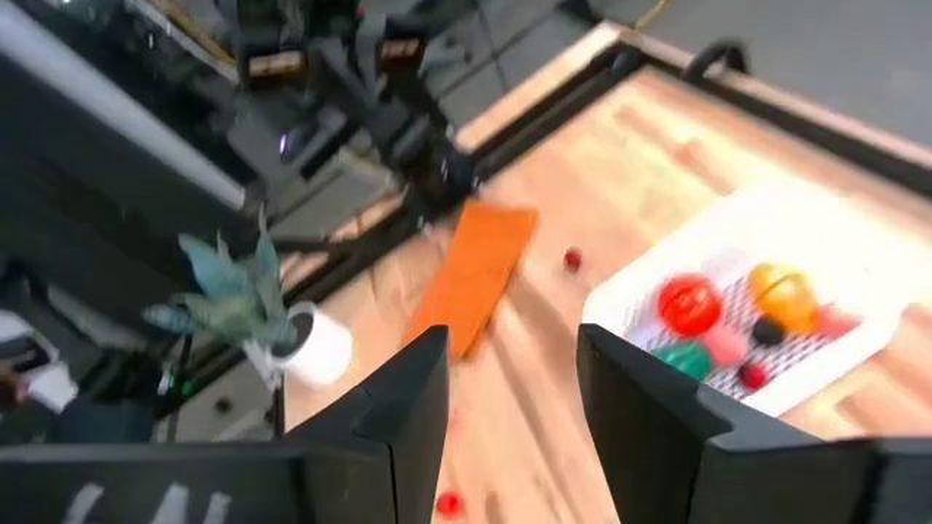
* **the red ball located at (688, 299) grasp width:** 0.053 metres.
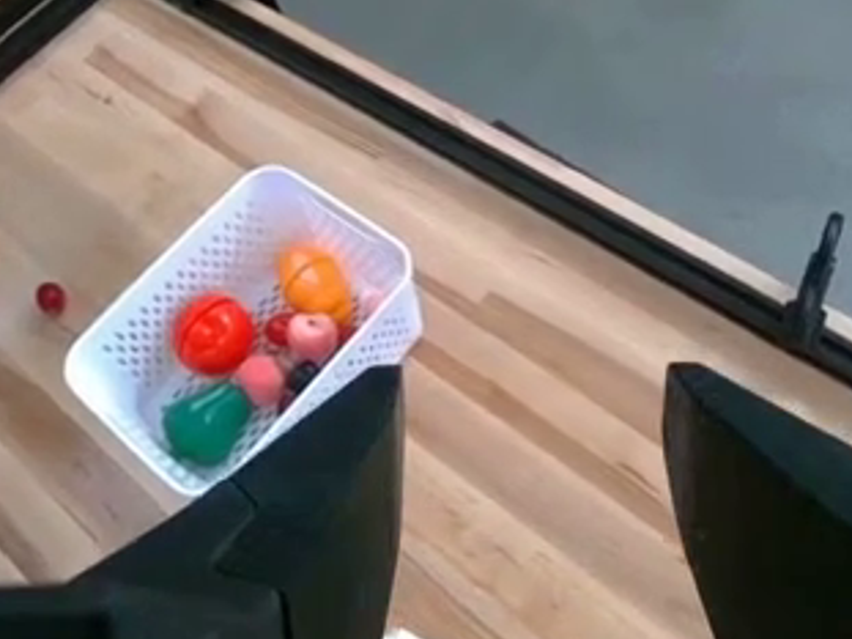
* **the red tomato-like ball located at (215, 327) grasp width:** 0.053 metres.
